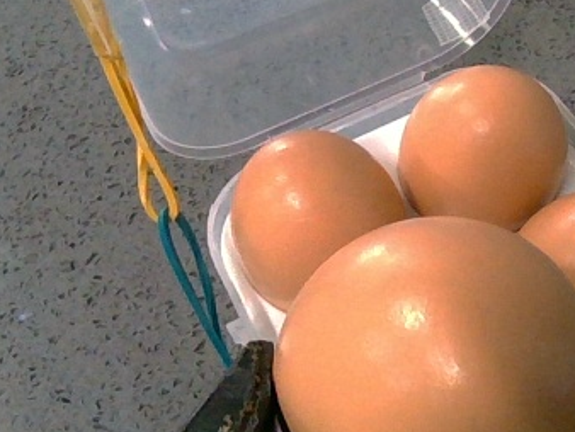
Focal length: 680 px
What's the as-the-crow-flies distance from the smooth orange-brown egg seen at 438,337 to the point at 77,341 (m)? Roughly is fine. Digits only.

0.14

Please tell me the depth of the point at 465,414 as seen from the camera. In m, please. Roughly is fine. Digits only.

0.07

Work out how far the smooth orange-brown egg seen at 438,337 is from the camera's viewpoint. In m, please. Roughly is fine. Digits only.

0.08

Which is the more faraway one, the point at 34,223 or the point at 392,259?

point at 34,223

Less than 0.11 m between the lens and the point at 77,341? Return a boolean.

False

